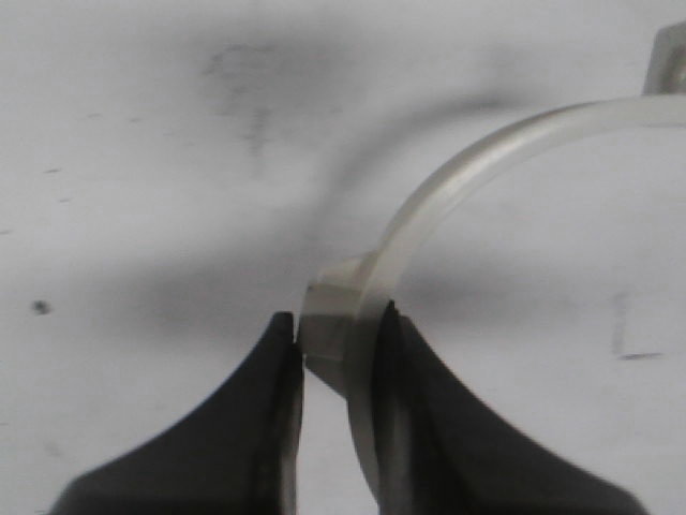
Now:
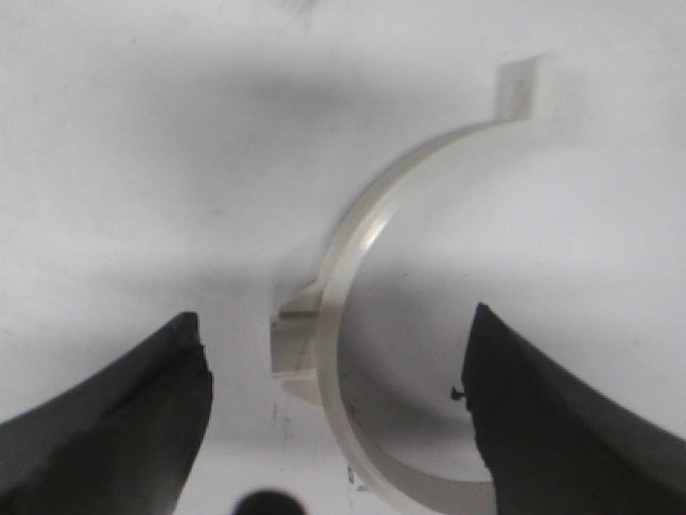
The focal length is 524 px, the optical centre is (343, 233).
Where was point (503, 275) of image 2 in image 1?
out of view
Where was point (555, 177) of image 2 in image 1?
out of view
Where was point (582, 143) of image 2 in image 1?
out of view
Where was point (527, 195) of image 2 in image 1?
out of view
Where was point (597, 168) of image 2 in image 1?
out of view
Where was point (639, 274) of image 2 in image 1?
out of view
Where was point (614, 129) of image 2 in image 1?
out of view
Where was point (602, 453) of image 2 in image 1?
on the gripper
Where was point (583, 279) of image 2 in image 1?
out of view
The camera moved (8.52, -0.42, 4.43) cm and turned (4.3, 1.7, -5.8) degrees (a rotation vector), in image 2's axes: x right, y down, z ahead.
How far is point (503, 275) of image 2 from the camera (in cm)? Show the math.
Same point in image 1: out of view, so can't triangulate
Depth ≈ 15.8 cm
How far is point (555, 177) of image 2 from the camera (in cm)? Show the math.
Same point in image 1: out of view, so can't triangulate
Depth ≈ 15.5 cm
